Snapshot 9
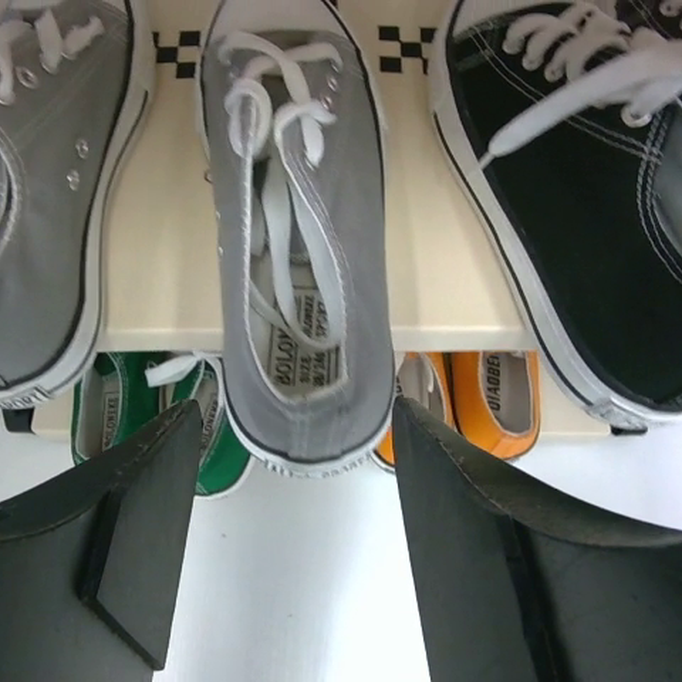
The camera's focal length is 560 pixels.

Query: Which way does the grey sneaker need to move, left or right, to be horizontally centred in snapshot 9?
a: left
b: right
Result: b
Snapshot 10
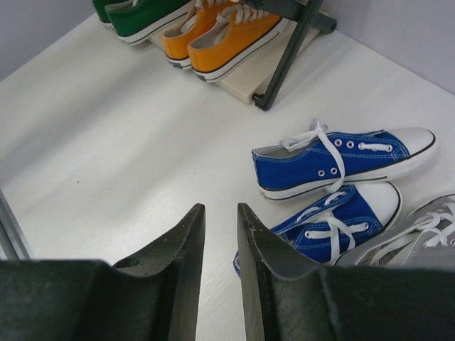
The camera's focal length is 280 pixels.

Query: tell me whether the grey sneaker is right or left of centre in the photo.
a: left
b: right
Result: b
